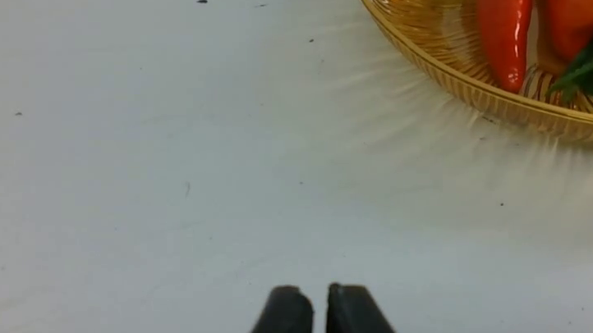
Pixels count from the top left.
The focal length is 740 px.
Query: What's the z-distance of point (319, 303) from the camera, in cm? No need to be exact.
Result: 11 cm
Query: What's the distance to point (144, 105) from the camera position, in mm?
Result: 356 mm
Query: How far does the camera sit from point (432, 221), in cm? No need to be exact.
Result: 30 cm
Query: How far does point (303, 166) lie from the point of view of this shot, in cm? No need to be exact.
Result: 32 cm
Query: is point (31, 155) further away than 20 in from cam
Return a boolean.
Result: false
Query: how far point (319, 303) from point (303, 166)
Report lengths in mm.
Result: 211 mm
